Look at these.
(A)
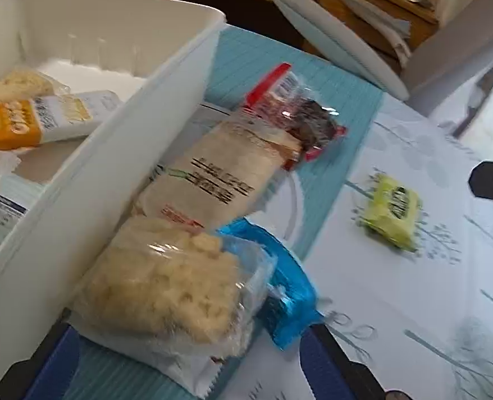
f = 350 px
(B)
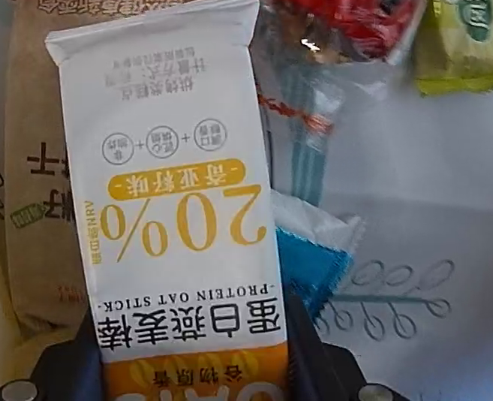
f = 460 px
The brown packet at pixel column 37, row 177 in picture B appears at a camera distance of 0.134 m.
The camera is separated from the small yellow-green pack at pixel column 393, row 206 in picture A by 0.243 m.
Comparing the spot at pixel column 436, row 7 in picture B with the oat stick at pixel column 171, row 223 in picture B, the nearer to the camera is the oat stick at pixel column 171, row 223 in picture B.
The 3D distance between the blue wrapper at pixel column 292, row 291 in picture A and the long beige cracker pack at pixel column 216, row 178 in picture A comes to 0.090 m.
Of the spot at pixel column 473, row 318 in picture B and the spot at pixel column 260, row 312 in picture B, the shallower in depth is the spot at pixel column 260, row 312 in picture B.
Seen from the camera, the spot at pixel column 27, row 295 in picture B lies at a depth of 0.145 m.
